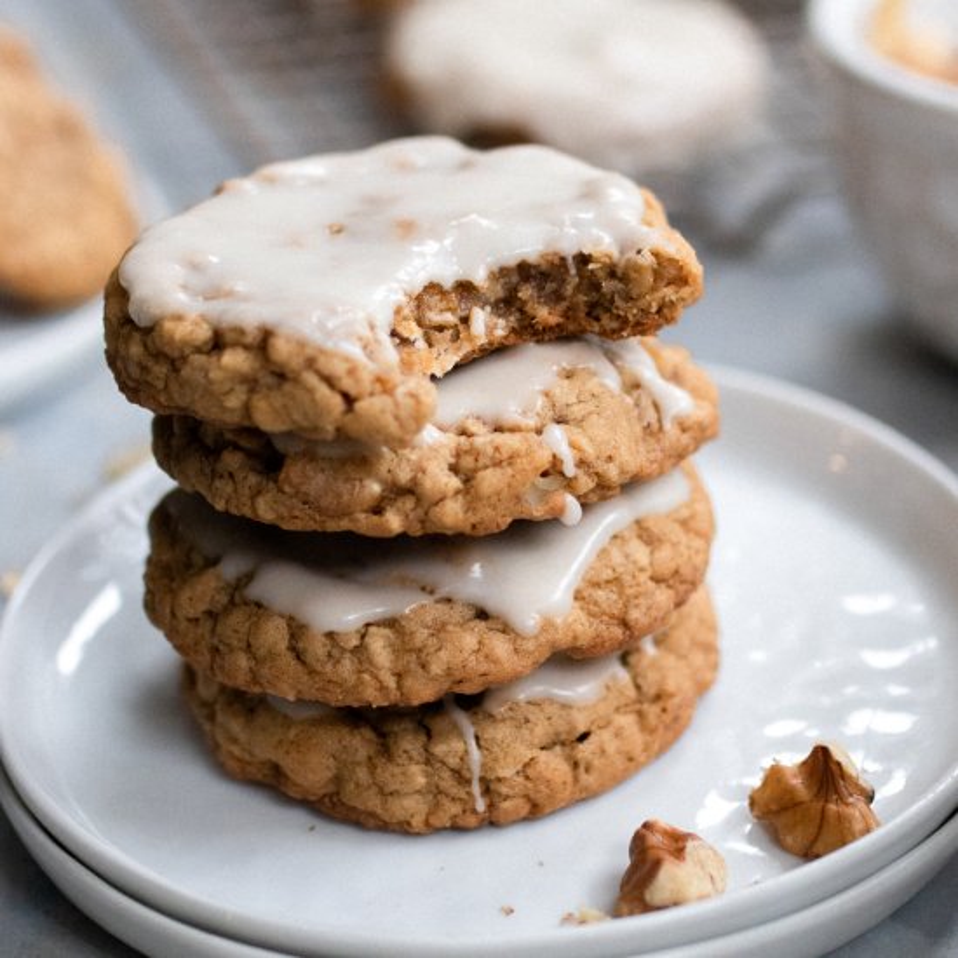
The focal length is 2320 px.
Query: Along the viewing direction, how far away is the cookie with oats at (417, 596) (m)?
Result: about 0.304 metres
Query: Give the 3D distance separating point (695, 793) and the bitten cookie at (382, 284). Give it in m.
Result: about 0.082 metres
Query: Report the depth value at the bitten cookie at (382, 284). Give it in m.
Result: about 0.292 metres
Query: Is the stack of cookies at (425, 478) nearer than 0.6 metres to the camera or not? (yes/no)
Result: yes
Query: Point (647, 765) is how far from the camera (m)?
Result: about 0.320 metres
